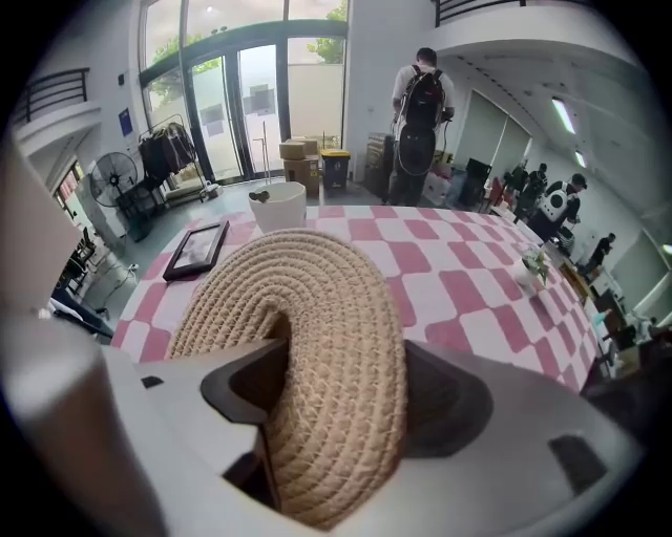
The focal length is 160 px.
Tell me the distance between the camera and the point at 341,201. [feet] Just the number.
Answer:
6.7
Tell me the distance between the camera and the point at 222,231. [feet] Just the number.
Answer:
0.9
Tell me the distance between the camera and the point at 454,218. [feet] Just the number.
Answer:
1.4
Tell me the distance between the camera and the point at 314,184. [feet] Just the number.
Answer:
7.0
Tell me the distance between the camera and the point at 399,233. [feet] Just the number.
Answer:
1.1
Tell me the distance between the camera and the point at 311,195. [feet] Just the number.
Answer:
7.0
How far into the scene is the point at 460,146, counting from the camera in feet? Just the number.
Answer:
8.0
